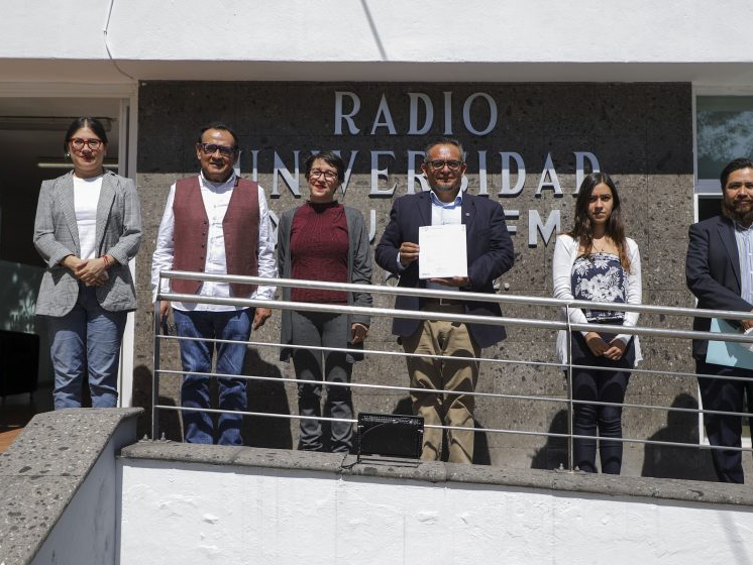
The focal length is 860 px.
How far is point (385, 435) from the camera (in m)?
4.15
